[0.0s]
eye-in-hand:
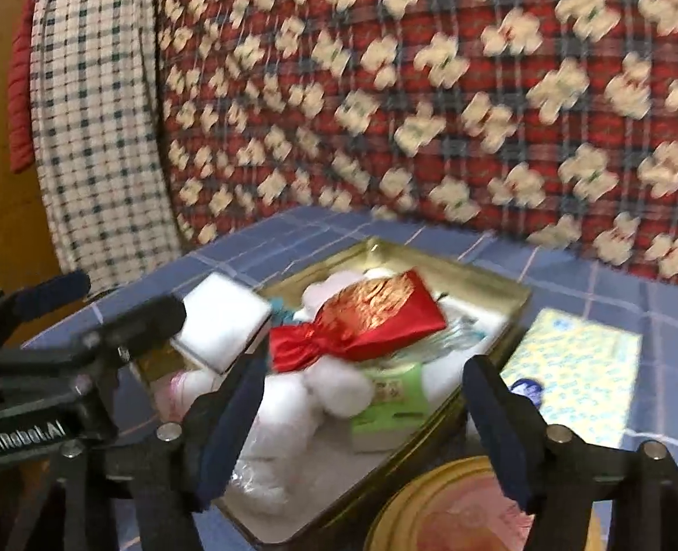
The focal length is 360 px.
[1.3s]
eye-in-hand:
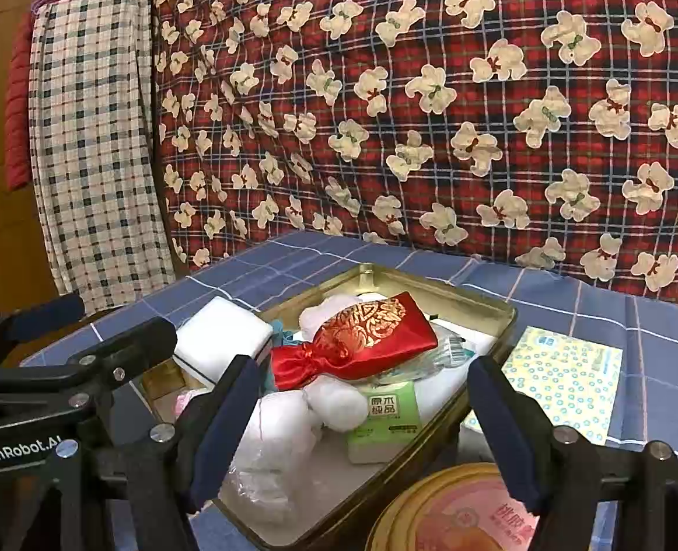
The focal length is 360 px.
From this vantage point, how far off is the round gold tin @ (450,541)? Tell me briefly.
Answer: Roughly 12.5 cm from the viewpoint.
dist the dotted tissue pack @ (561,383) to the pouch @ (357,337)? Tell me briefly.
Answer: Best guess: 14.3 cm.
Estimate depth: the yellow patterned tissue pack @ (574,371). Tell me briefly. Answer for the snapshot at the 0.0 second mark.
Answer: The yellow patterned tissue pack @ (574,371) sits about 18.6 cm away.
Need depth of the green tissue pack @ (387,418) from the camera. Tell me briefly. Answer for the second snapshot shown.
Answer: The camera is 22.7 cm from the green tissue pack @ (387,418).
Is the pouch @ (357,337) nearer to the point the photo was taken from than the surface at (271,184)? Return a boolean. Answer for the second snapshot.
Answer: True
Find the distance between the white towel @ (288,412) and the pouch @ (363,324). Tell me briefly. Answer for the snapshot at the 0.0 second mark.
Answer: About 7.0 cm, straight-line.
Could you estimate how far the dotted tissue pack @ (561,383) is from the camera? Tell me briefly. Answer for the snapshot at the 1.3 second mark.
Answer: Around 20.1 cm.
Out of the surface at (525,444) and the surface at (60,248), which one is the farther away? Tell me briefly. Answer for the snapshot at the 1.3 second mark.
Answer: The surface at (60,248), by depth.
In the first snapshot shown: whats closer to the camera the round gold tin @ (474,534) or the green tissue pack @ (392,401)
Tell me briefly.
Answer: The round gold tin is the nearer one.
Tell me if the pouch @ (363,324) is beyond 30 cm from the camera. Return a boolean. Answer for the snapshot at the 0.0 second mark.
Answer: False
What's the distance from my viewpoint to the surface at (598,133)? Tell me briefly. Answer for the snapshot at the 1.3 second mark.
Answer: That's 32.8 cm.
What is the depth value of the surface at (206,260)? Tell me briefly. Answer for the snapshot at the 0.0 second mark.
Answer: Maybe 51.2 cm.
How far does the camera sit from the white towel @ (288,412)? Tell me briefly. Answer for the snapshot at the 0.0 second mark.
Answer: Around 20.2 cm.
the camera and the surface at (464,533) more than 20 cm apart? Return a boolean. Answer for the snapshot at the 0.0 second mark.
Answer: False
